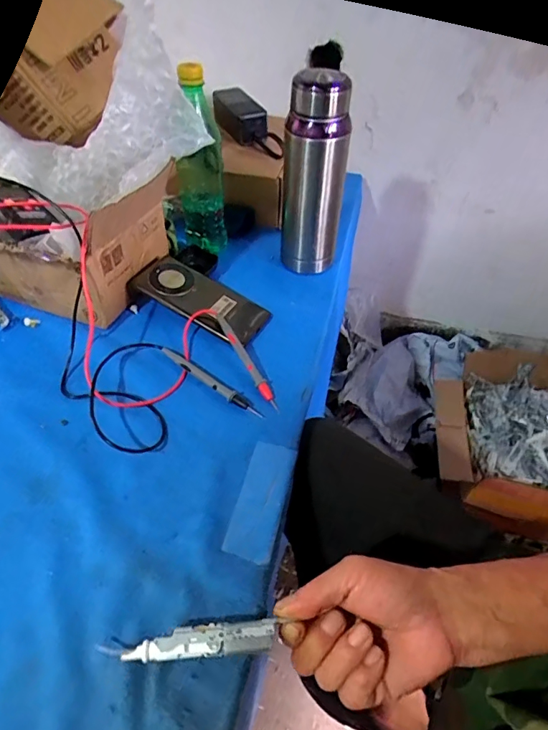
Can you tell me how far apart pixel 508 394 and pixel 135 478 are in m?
0.886

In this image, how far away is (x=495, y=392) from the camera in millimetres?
1026

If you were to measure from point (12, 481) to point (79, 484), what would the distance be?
63 mm

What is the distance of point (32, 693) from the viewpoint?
308mm

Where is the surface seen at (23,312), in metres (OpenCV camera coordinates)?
(-0.318, -0.067, 0.575)

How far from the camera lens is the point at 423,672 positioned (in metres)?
0.309

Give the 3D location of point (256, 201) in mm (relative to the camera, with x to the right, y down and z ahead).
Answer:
(-27, -255, 704)

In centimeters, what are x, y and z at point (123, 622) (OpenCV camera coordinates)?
(-11.3, 19.2, 33.8)

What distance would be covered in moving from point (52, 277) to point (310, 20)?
0.626m

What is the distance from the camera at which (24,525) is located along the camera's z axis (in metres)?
0.388

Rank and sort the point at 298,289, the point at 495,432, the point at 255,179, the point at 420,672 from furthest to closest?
the point at 495,432
the point at 255,179
the point at 298,289
the point at 420,672

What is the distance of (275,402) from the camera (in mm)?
481

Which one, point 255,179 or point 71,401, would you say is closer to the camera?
point 71,401

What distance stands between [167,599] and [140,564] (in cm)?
3.7

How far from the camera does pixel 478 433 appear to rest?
97.3 cm

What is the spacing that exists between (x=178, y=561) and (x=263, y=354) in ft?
0.794

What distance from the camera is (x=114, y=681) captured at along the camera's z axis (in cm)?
31.3

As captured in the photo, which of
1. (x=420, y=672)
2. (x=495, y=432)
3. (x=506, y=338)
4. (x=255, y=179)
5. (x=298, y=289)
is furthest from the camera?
(x=506, y=338)

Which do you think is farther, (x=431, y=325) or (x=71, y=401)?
(x=431, y=325)

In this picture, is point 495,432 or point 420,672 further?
point 495,432

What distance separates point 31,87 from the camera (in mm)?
625

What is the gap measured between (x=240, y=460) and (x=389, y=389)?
0.703 meters

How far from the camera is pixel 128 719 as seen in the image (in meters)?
0.299
